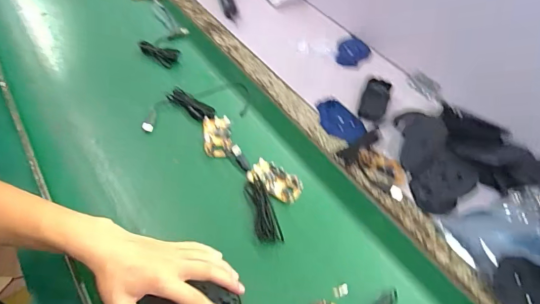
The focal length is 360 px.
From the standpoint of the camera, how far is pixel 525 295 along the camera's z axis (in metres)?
0.466

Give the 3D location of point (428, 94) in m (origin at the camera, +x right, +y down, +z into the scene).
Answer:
(0.311, -0.115, 0.733)

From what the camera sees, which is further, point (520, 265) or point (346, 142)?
point (346, 142)

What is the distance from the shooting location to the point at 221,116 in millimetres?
643

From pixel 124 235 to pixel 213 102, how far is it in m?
0.305

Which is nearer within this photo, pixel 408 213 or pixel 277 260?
pixel 277 260

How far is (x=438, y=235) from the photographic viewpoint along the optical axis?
53.5 cm

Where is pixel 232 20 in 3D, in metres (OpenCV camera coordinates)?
(-0.091, -0.313, 0.847)

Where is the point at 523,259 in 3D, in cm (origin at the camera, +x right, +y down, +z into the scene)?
(33.0, 14.0, 49.7)

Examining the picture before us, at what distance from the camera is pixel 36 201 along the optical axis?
1.347 feet

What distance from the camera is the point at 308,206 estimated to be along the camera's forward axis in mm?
547

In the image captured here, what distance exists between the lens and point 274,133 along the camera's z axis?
64.3 centimetres

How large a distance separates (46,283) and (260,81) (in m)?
0.490

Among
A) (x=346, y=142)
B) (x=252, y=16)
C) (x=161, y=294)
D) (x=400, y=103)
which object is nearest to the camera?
(x=161, y=294)

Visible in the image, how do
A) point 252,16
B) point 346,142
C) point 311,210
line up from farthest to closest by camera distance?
point 252,16 > point 346,142 > point 311,210

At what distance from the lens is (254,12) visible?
88.4 cm

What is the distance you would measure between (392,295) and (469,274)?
127mm

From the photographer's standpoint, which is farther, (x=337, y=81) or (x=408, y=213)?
(x=337, y=81)

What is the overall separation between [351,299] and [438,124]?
33.1cm

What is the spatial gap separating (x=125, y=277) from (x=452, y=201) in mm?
477

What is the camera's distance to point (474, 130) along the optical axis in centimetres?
65.0

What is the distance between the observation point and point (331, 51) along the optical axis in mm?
789

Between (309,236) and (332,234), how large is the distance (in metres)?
0.032
